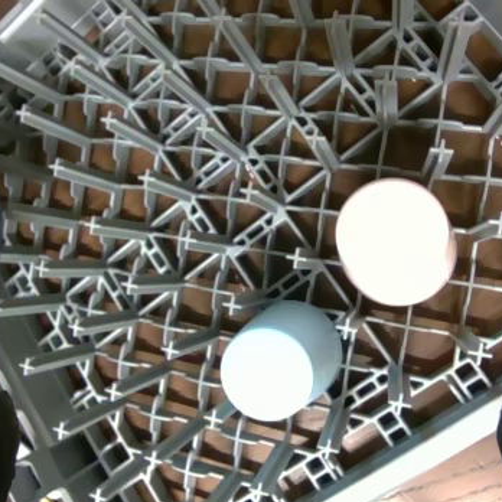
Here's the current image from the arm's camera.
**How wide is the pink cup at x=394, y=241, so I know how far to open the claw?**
2.3in

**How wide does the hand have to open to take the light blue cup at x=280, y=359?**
2.3in

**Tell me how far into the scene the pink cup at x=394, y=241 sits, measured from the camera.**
9.5in

